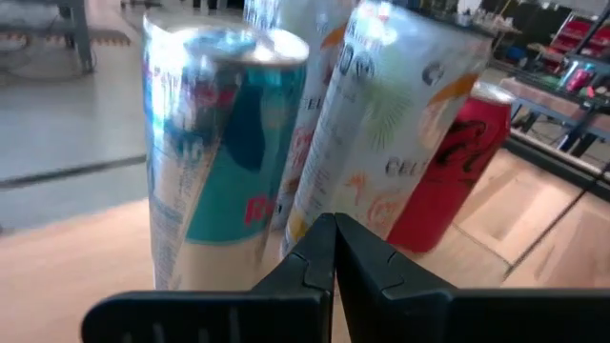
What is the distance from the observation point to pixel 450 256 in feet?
0.797

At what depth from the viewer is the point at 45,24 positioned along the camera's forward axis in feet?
8.024

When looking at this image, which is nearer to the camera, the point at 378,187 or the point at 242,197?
the point at 242,197

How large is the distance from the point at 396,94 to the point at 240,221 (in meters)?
0.072

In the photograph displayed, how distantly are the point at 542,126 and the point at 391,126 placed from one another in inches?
117.49

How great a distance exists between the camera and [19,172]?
141.3 cm

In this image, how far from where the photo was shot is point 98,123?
1.892 meters

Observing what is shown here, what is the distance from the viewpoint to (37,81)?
211.6 cm

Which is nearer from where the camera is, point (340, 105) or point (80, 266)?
point (340, 105)

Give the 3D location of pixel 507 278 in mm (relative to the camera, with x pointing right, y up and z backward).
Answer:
(200, -104, -306)

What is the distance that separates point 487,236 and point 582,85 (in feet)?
5.398

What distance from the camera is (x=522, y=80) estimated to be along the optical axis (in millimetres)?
1514

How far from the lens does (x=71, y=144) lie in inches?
65.58

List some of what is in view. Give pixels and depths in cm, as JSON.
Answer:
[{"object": "white can", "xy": [391, 125], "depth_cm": 11.9}, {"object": "red can", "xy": [448, 171], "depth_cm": 18.3}, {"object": "blue-silver can", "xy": [214, 153], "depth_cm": 9.2}]

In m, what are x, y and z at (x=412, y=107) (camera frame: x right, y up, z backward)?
(0.039, 0.025, -0.114)

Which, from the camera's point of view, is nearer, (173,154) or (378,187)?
(173,154)

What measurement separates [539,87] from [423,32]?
5.798 feet

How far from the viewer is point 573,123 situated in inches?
52.38
